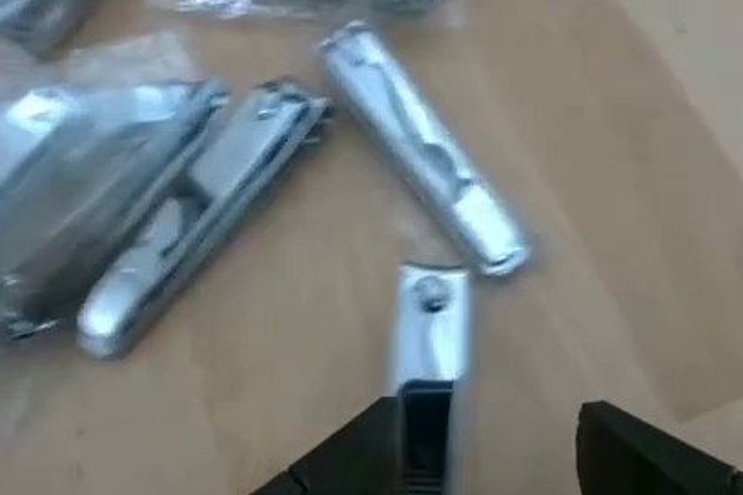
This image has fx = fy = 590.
Q: Hey, if I want the gripper to line up with the thin silver metal clip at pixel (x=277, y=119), should it head down or up in the picture?
a) down b) up
A: b
Q: which side of the image does the thin silver metal clip need to move toward to line up with the gripper?
a) left b) right
A: b
Q: Is the hand placed to the left of the silver nail clipper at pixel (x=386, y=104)?
a) Yes b) No
A: b
